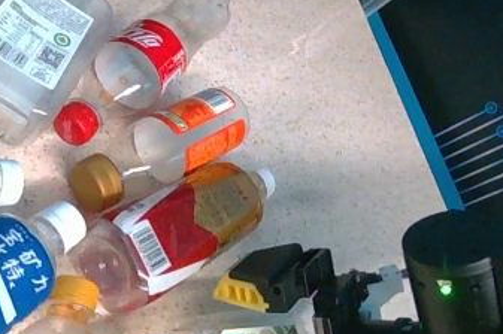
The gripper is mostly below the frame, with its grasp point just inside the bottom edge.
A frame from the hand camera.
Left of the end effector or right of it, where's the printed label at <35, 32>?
My answer: left.
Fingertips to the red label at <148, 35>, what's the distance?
Roughly 40.2 centimetres.
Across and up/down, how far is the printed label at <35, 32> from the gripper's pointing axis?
You'd move 16.2 centimetres left and 6.4 centimetres down.
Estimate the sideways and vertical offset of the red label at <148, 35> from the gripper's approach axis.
Go 9.3 centimetres left and 8.6 centimetres down.
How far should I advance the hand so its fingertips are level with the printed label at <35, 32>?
32.4 centimetres.
